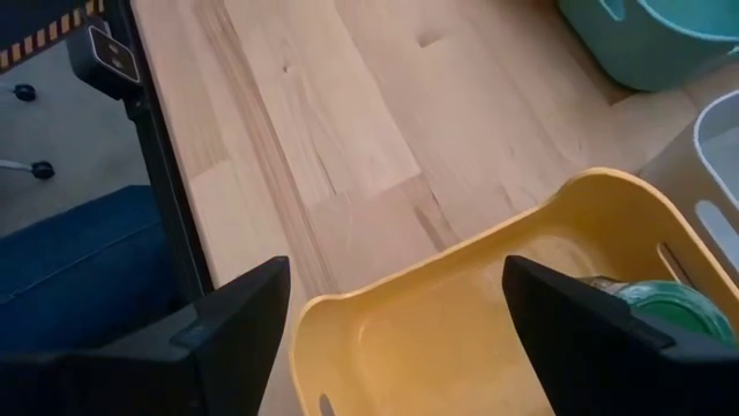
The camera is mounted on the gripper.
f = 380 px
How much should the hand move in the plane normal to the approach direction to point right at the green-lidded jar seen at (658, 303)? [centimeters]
10.2 right; 2.9 down
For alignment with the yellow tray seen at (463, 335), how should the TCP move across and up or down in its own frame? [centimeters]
5.4 right; 11.3 down
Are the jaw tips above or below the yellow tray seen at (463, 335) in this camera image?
above
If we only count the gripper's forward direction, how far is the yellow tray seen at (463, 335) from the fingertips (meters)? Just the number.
0.110
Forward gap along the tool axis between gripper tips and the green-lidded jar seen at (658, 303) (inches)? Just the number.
1.0
